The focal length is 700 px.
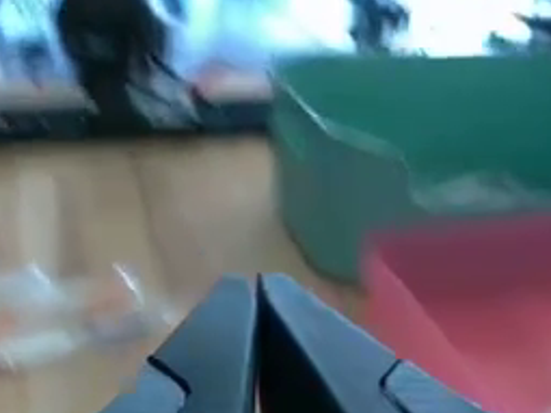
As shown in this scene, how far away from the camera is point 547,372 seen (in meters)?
0.44

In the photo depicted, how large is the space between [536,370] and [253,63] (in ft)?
1.45

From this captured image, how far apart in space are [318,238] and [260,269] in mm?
49

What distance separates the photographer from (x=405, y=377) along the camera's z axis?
74 millimetres

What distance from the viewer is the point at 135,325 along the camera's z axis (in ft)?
1.42

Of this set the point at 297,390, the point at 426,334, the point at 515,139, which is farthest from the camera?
the point at 515,139

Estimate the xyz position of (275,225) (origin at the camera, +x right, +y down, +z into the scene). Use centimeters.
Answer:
(-0.2, 1.5, 56.0)

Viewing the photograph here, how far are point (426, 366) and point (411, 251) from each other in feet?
0.30

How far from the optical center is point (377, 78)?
59.9 cm

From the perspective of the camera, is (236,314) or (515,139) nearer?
(236,314)

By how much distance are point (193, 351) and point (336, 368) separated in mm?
15

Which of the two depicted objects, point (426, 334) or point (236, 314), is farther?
point (426, 334)

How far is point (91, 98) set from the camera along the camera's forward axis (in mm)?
647

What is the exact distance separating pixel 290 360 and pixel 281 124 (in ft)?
1.45

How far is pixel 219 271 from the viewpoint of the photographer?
497mm

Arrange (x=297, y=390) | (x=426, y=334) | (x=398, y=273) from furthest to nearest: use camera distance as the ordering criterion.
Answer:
(x=398, y=273) > (x=426, y=334) > (x=297, y=390)

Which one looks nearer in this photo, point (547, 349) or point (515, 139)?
point (547, 349)

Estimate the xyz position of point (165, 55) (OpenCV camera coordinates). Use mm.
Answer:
(-105, -142, 651)

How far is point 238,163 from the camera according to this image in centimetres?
65.4

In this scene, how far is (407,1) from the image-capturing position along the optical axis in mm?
3795

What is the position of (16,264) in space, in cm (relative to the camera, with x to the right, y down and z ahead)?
(-18.0, 4.1, 47.3)

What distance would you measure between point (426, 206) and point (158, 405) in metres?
0.40

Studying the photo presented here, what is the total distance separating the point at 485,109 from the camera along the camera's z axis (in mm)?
640
